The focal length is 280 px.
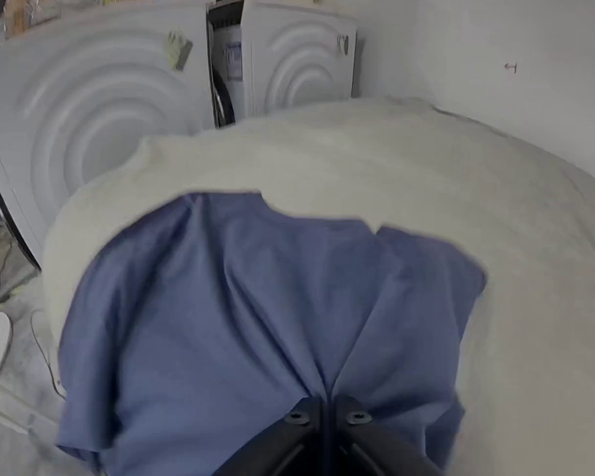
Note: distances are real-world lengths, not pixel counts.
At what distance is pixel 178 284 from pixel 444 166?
1.324ft

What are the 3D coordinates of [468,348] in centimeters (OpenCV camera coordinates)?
(11.7, 7.4, 15.6)

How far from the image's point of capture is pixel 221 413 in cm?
12.1

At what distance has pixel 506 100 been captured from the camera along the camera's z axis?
75.0 cm

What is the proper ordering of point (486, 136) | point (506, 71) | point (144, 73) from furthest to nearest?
point (506, 71) → point (486, 136) → point (144, 73)

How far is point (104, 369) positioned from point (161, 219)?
15.1cm

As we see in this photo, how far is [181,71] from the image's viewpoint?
56.3cm

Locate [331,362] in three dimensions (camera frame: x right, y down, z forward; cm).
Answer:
(1.7, 6.6, 13.7)

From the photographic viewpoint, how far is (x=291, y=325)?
157 mm

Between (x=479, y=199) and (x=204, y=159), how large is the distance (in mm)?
404

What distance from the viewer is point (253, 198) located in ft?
0.934

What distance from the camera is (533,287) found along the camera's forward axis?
7.60 inches

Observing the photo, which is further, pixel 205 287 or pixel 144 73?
pixel 144 73

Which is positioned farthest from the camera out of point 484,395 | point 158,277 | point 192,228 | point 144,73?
point 144,73

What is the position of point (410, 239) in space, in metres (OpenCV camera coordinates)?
(0.092, 0.000, 0.216)

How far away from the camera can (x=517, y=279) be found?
0.203 meters

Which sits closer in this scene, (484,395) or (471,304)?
(484,395)

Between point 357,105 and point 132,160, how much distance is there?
0.588m

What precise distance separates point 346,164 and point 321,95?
71.4cm

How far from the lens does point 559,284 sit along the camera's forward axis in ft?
0.632

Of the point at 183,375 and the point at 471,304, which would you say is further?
the point at 471,304

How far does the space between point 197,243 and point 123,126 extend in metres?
0.503

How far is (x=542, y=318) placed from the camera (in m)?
0.166
